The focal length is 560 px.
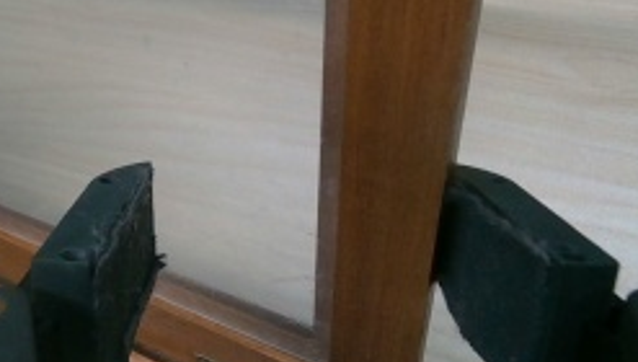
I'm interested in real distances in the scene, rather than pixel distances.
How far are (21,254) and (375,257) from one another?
0.413ft

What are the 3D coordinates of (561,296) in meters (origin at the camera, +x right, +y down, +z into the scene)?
(0.028, 0.014, 0.071)

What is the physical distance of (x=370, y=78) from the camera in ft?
0.268

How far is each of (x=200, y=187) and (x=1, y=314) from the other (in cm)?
16.8

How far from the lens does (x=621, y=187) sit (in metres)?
0.209

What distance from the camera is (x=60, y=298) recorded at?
0.063 meters

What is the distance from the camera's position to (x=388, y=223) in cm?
9.1

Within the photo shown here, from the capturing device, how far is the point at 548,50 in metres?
0.243

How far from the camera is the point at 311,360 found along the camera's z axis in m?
0.112

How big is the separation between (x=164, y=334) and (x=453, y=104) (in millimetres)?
97

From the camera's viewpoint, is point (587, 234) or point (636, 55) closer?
point (587, 234)

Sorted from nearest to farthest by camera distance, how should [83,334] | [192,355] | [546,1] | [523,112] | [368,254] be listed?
[83,334] < [368,254] < [192,355] < [523,112] < [546,1]

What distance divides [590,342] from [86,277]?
6.1cm

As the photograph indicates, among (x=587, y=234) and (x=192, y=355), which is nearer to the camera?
(x=192, y=355)

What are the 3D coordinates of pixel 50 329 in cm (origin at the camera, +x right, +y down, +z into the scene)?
(-3.2, 1.8, 6.4)

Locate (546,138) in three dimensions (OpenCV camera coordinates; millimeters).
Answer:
(85, -16, 223)

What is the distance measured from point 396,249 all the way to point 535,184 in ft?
0.457

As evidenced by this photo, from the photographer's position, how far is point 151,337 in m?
0.143

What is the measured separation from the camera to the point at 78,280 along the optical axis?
0.063 m

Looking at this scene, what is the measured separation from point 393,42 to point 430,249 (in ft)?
0.106

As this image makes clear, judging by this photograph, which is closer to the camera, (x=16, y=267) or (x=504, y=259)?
(x=504, y=259)

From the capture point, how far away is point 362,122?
85mm

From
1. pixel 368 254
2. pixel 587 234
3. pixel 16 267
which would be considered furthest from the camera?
pixel 587 234
